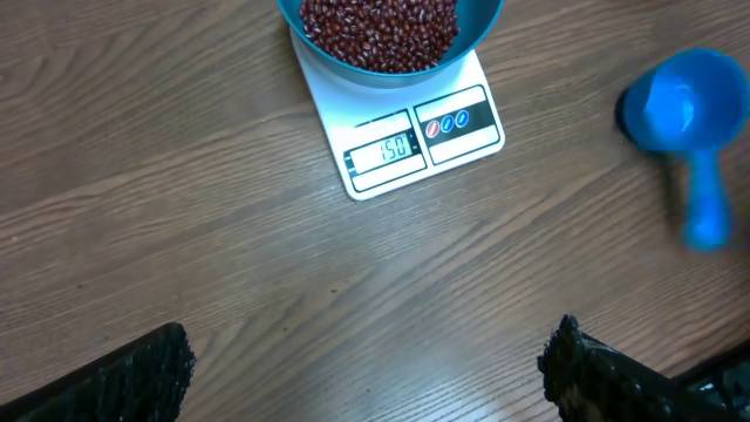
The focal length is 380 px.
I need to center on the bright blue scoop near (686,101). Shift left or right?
That's right.
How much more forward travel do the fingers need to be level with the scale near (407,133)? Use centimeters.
About 26.2 centimeters.
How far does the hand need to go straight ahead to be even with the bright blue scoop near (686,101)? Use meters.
The bright blue scoop near (686,101): 0.297 meters.
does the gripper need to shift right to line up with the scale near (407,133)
yep
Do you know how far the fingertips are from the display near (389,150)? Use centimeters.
25.6 centimeters, roughly.
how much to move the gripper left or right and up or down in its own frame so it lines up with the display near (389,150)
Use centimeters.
You'd move 1.2 centimeters right and 2.7 centimeters down.
